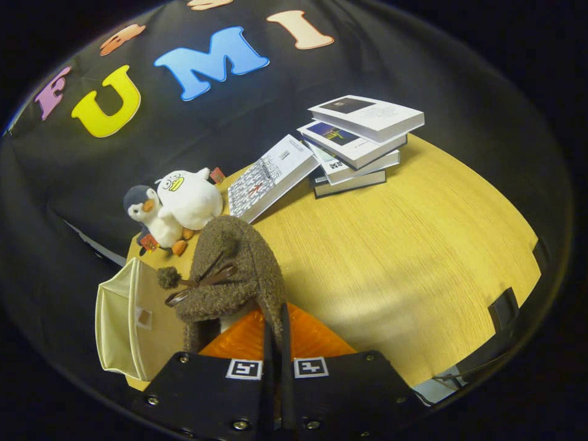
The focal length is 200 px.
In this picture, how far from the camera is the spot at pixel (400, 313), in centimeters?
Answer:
Approx. 24.0 centimeters.
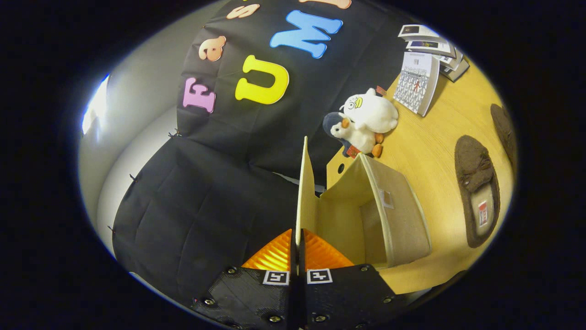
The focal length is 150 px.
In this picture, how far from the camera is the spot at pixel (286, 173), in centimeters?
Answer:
Approx. 114.0 centimeters.
